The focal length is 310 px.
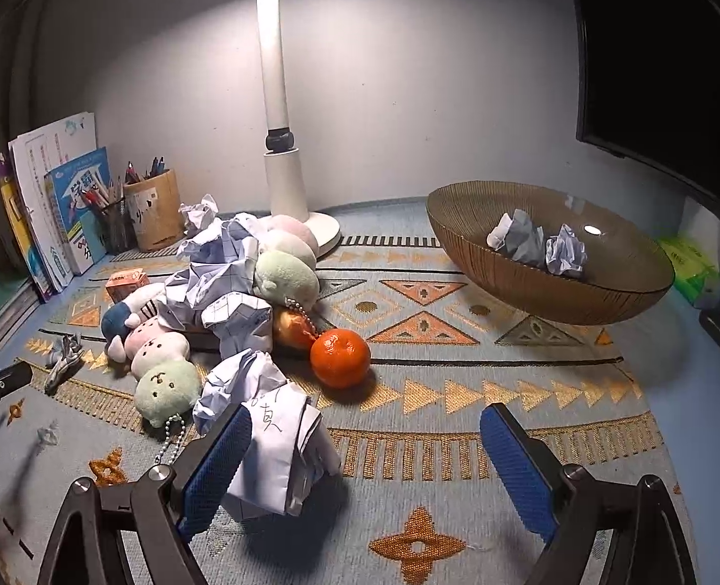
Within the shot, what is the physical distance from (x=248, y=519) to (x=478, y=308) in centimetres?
24.1

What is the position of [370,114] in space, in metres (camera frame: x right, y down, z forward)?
(0.014, -0.251, 0.387)

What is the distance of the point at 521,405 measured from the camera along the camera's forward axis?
17.5cm

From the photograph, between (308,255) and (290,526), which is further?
(308,255)

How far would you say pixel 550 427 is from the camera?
15.7 cm

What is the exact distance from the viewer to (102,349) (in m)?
0.239

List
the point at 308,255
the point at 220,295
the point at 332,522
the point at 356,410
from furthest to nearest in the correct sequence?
the point at 308,255
the point at 220,295
the point at 356,410
the point at 332,522

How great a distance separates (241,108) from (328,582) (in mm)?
536

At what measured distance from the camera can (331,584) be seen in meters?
0.094

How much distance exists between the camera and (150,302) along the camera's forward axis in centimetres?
23.2

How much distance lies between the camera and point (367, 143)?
0.411 metres

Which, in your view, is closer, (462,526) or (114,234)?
(462,526)

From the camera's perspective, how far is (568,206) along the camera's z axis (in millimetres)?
342

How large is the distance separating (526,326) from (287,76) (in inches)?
17.28

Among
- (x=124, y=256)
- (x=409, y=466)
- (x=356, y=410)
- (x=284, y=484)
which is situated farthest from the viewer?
(x=124, y=256)

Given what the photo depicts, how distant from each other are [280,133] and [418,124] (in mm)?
186

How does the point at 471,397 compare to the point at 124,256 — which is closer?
the point at 471,397

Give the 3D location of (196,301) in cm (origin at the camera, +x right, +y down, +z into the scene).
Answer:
(-11.6, 0.4, 20.1)

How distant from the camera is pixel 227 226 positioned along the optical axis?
0.225 meters

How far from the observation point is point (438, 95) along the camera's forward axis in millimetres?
359

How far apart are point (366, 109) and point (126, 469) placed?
1.552 ft

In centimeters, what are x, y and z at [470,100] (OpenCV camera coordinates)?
(15.0, -27.1, 35.6)

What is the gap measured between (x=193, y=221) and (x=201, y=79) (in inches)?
9.45
